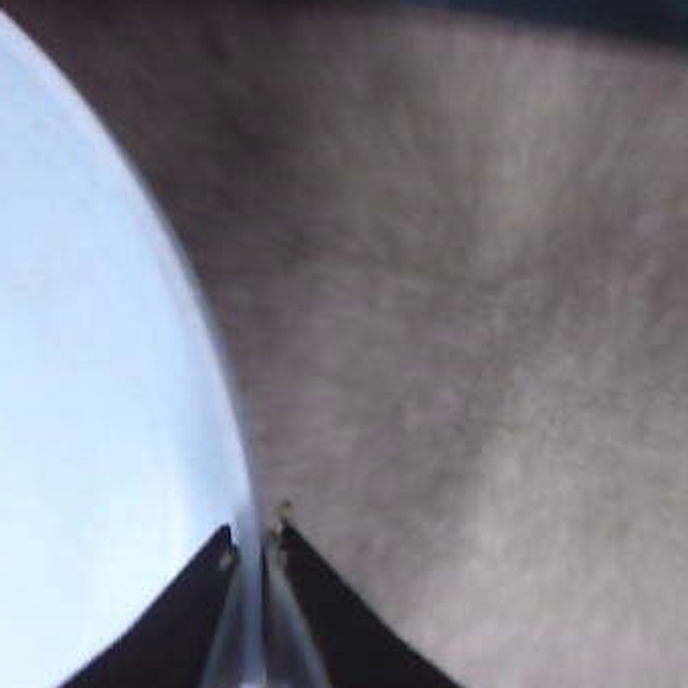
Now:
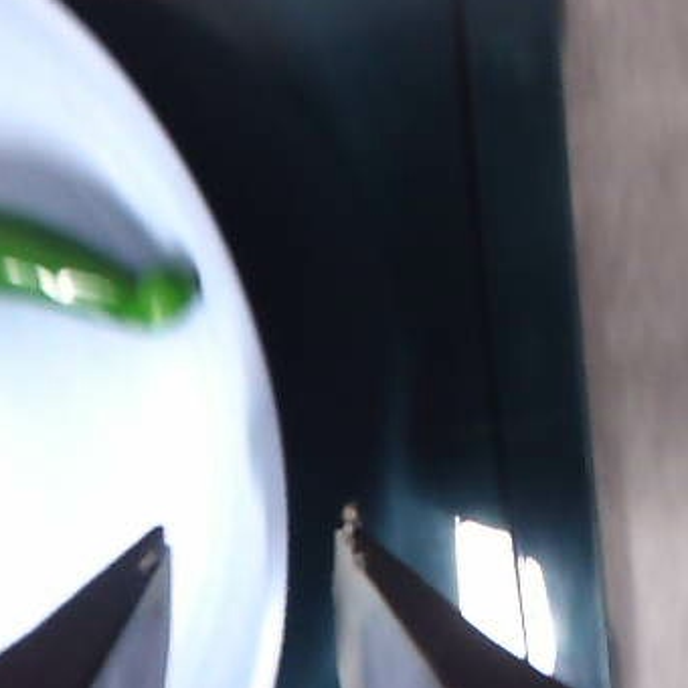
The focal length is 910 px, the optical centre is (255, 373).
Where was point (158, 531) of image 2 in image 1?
on the gripper
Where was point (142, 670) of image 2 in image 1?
on the gripper
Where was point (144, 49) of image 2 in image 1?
out of view
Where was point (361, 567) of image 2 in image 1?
on the gripper
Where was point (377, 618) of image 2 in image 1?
on the gripper
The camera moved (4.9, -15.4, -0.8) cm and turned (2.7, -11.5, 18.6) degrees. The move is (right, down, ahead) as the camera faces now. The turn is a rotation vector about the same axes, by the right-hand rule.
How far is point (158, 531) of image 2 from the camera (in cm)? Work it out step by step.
Match in image 1: it moves with the camera, so can't triangulate
Estimated depth ≈ 12.7 cm
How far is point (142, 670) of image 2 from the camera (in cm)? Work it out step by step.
Match in image 1: it moves with the camera, so can't triangulate
Estimated depth ≈ 10.7 cm
